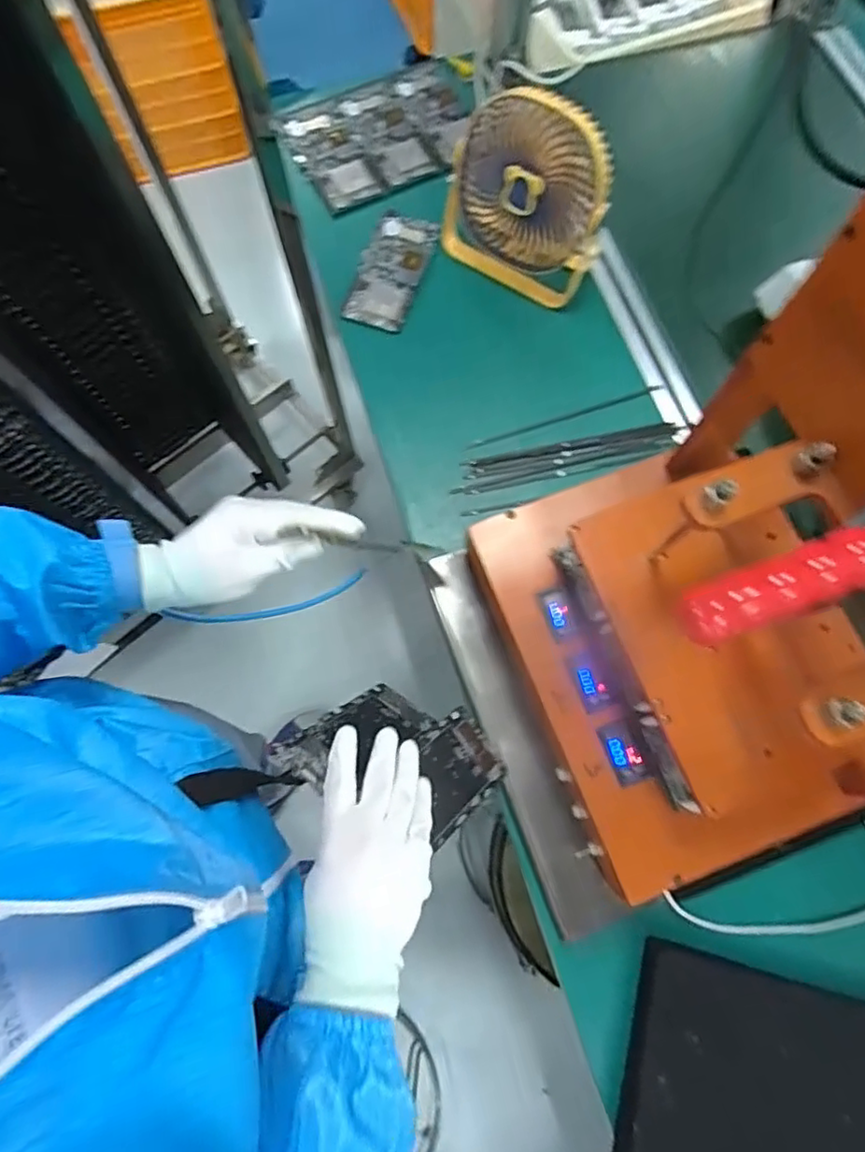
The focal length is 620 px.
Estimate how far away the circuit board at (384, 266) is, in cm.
68.7
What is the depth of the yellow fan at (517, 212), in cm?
62.8
